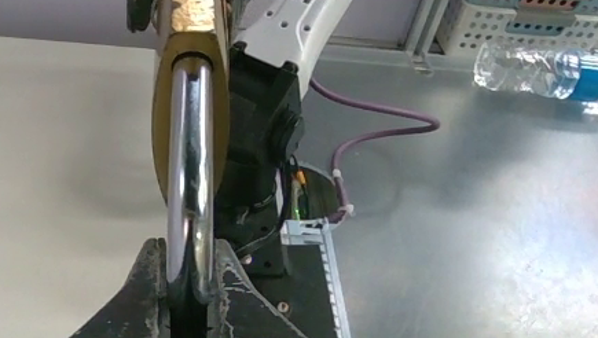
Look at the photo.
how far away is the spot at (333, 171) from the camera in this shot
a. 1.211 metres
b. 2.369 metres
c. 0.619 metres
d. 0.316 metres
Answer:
c
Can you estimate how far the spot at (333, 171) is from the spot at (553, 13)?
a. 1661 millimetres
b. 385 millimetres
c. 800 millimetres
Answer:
b
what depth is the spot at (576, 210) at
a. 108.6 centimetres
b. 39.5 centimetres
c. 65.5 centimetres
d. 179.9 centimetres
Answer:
c
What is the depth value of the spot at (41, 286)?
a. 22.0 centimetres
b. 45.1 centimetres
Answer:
b
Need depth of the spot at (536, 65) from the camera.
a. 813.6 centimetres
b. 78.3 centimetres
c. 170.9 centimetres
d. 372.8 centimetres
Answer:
b
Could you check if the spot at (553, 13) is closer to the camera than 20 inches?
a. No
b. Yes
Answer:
a
